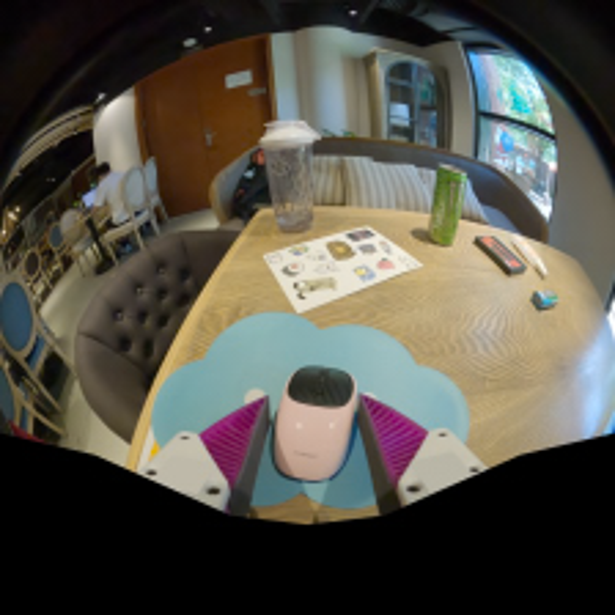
I want to know how far the printed sheet at [341, 264] is from the camera.
A. 74 millimeters B. 163 millimeters C. 358 millimeters D. 787 millimeters
Answer: C.
Determine whether the surface at [413, 344] is positioned farther from the camera than the grey chair at [144, 295].
A. Yes B. No
Answer: B.
Of the surface at [248, 124] and the light blue mouse mat at [308, 350], which has the smaller depth?
A. the light blue mouse mat at [308, 350] B. the surface at [248, 124]
Answer: A.
